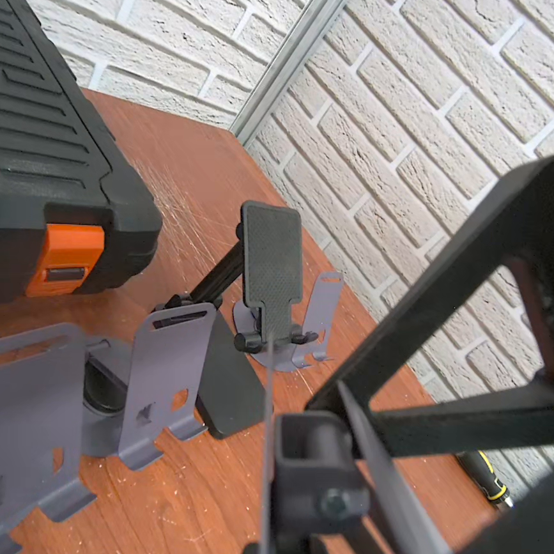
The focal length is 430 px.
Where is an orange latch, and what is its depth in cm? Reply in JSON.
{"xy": [73, 248], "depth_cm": 25.6}
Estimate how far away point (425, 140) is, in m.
0.623
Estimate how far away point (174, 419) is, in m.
0.270
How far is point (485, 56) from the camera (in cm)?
57.0
